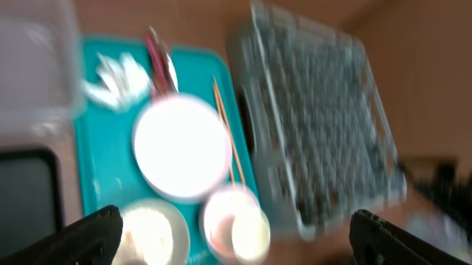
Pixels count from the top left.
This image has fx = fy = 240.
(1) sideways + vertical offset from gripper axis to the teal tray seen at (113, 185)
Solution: left by 18.6cm and down by 15.7cm
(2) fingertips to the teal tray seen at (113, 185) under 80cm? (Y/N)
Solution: Y
